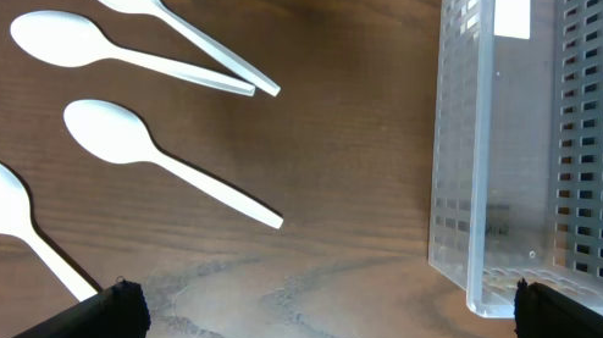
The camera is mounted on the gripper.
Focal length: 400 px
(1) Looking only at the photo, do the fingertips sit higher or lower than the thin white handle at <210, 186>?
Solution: Lower.
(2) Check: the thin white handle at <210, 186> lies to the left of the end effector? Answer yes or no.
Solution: Yes.
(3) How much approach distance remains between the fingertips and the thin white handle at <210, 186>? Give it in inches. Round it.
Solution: Around 7 in.
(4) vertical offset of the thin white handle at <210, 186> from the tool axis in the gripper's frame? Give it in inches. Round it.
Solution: Down by 3 in.
